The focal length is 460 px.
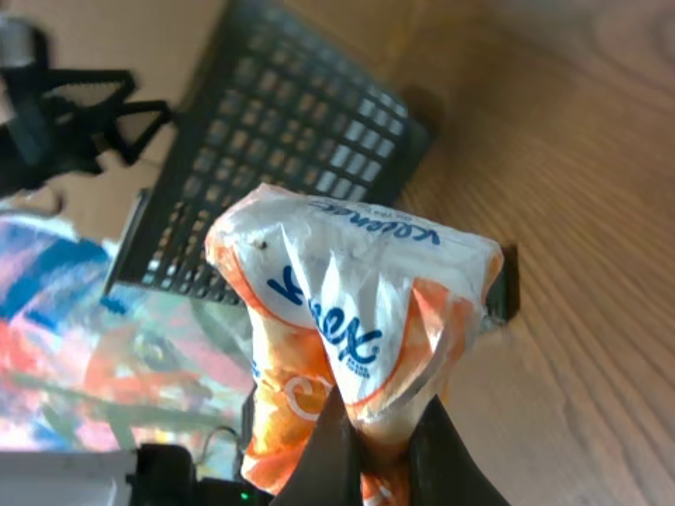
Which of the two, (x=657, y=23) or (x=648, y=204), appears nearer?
(x=648, y=204)

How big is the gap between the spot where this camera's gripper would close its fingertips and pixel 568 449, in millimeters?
226

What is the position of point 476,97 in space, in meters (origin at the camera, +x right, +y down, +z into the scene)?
(0.159, -0.178, 0.511)

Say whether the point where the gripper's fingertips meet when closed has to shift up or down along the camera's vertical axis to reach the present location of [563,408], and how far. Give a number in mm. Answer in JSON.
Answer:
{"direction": "down", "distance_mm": 62}

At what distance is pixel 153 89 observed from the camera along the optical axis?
2.811ft

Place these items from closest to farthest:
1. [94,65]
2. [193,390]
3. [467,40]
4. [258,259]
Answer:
[258,259] → [467,40] → [94,65] → [193,390]

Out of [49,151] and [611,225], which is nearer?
[611,225]

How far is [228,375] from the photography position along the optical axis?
48.89 inches

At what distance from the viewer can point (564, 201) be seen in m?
0.34

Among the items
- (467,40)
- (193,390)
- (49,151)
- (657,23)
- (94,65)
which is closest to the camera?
(657,23)

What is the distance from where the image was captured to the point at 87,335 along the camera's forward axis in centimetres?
112.7

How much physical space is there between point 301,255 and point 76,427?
4.701 feet

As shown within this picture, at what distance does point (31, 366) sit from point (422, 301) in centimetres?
133.1

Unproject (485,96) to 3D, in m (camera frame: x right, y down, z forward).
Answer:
(0.165, -0.174, 0.493)

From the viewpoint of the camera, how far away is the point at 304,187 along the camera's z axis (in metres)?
0.56

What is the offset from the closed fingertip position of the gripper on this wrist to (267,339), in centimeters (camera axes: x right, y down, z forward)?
(-2.2, -1.5, 0.8)

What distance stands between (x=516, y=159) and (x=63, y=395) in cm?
124.9

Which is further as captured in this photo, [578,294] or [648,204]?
[578,294]

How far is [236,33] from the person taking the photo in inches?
17.83

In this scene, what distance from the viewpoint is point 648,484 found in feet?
0.71

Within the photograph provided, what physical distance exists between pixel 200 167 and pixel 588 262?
0.40 m

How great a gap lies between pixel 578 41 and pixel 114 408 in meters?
1.32

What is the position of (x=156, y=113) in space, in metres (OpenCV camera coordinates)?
(-0.183, -0.143, 0.476)

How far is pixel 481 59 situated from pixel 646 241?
0.35 metres

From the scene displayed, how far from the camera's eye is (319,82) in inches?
19.84

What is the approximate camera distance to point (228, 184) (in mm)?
540

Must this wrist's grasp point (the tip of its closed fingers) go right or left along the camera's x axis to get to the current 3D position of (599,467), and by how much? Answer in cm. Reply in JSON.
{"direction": "right", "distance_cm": 13.8}
